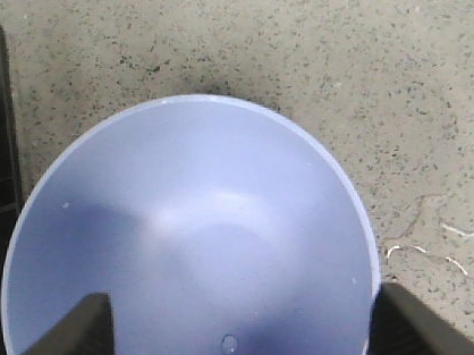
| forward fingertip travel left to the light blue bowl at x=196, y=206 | 16.4 centimeters. |
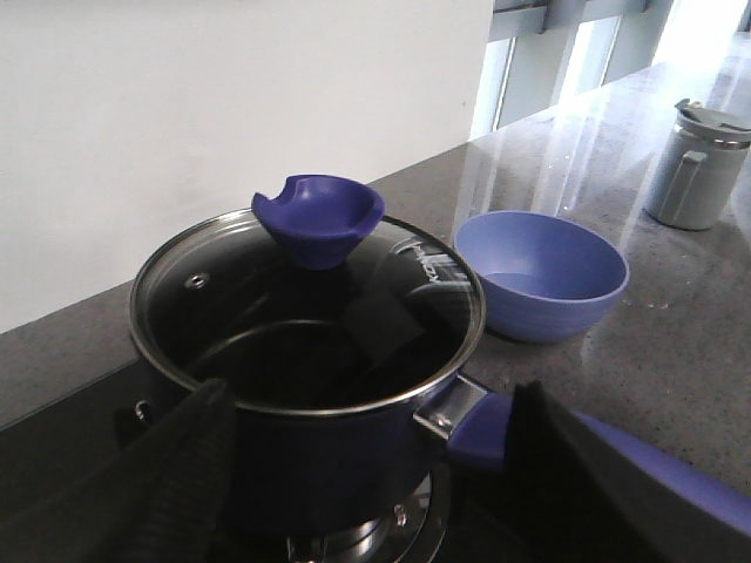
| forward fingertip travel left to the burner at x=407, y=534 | 15.2 centimeters. |
